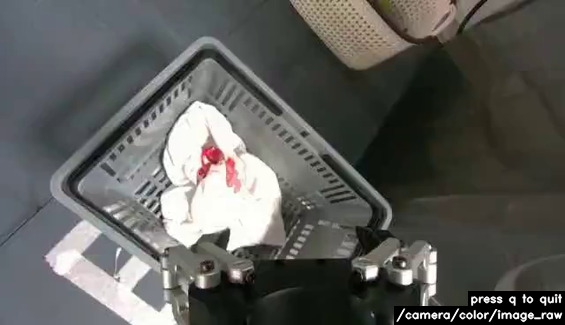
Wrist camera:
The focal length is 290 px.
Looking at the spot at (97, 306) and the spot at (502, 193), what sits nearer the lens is the spot at (502, 193).
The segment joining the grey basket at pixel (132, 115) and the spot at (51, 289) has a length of 377 millimetres.
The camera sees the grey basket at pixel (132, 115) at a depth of 407 millimetres.
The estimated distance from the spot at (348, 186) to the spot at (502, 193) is 233 millimetres.
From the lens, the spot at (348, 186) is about 543 millimetres away.
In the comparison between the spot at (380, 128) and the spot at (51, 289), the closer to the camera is the spot at (51, 289).
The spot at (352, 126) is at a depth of 853 millimetres.
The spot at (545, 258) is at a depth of 386 millimetres.
